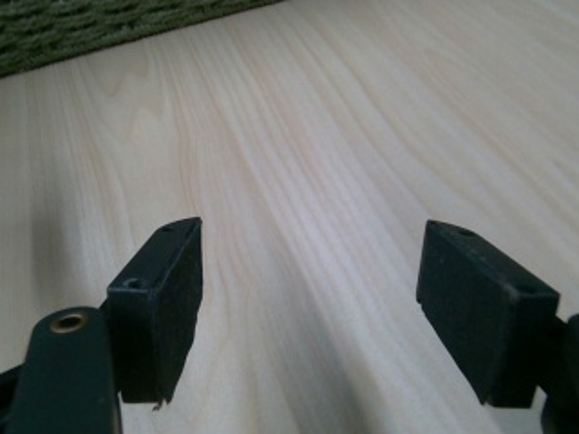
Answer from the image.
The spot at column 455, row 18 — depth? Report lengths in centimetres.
About 25.7 centimeters.

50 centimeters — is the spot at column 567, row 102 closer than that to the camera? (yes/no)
yes

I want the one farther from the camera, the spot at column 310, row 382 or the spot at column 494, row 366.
The spot at column 310, row 382, I'd say.

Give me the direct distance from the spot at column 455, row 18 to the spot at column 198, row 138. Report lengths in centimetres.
~18.5 centimeters

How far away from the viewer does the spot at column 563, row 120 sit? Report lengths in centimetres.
20.4 centimeters, roughly.

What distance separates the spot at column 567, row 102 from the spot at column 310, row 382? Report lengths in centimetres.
Close to 19.6 centimeters.

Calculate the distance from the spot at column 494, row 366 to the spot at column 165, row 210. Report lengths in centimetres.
14.7 centimeters or so.

